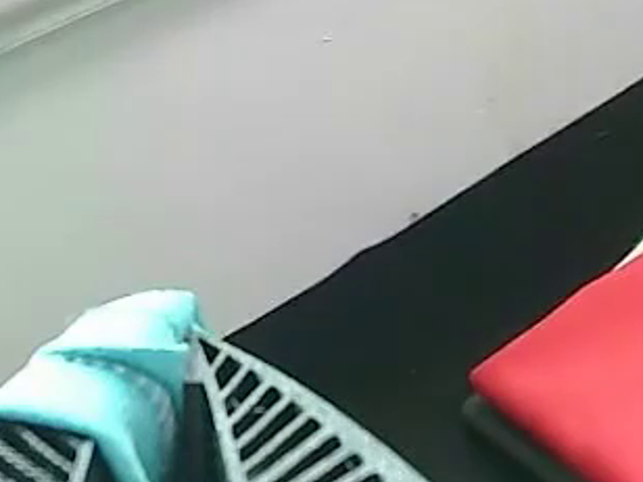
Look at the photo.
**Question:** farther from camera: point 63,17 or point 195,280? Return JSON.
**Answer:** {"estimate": "point 195,280"}

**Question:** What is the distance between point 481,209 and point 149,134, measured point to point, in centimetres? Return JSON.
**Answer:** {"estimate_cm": 26.2}

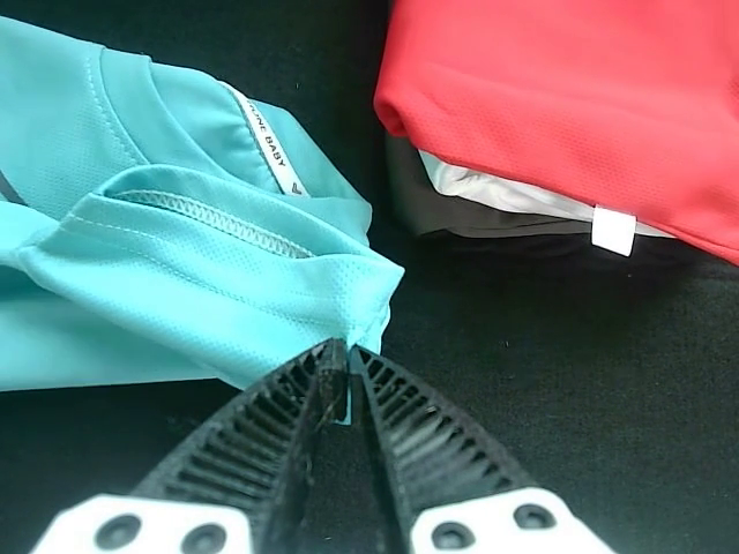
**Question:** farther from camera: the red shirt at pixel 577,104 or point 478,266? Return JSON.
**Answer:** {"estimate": "point 478,266"}

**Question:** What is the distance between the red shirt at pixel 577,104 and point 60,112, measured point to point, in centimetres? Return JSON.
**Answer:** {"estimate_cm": 19.4}

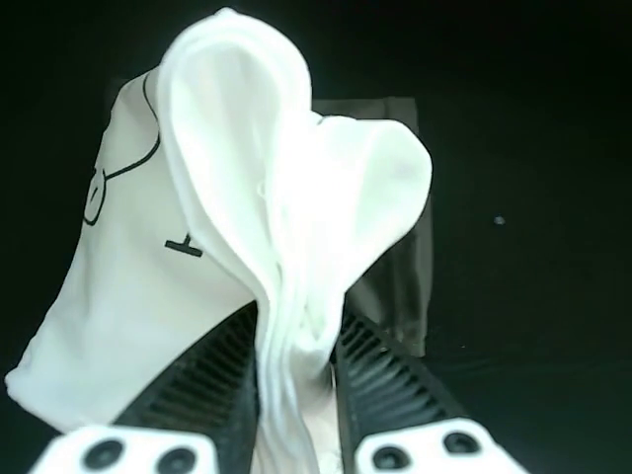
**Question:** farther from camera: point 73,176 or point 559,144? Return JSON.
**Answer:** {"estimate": "point 559,144"}

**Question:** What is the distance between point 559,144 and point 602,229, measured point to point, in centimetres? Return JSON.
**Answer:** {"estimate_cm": 7.0}

